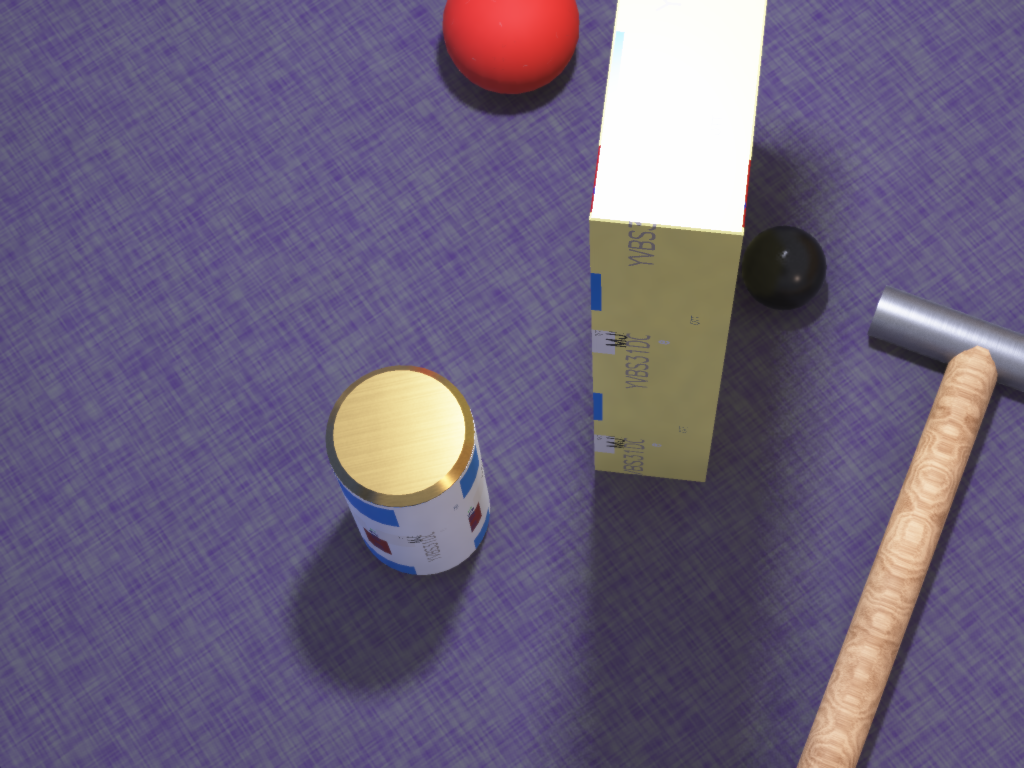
From the lens, the box at (x=669, y=227) is about 670 mm away.
From the lens, pixel (x=492, y=17) is about 961 mm away.
The distance from the ball at (x=784, y=267) to the box at (x=669, y=227) is 271 mm.
Between the can at (x=410, y=468) and pixel (x=769, y=119), the distance is 318 mm.
Between the can at (x=410, y=468) and pixel (x=205, y=310), the more distant from the lens is pixel (x=205, y=310).
The image puts the ball at (x=784, y=267) at a depth of 929 mm.
From the viewpoint of this photo, pixel (x=382, y=442) is 820 mm away.
